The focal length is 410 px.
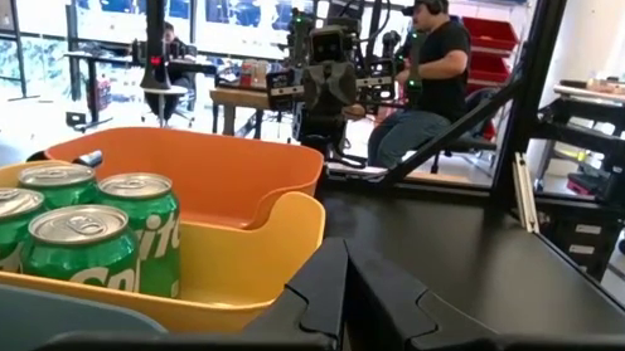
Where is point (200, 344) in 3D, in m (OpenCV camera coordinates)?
(-0.010, 0.015, 0.035)

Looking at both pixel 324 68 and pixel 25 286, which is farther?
pixel 324 68

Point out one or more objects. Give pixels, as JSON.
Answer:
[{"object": "seated person", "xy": [429, 71]}]

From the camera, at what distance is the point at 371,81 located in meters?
0.602

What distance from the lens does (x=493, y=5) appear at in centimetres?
296.9

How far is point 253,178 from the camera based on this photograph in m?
0.552

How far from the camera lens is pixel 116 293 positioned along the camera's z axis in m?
0.196

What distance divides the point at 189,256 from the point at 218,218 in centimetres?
17.9

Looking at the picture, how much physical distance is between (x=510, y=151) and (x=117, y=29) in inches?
143.69

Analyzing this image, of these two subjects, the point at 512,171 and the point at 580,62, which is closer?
the point at 512,171

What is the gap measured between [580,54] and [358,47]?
3.431 metres

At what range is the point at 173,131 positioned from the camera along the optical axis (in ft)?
1.786

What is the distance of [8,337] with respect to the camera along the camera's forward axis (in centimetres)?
19.0

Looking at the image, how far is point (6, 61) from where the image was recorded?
11.755 ft

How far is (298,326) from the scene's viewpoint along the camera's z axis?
2.39 inches

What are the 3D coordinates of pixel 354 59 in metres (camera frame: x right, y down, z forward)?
(0.059, -0.162, 0.575)

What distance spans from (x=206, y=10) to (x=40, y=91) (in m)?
1.710
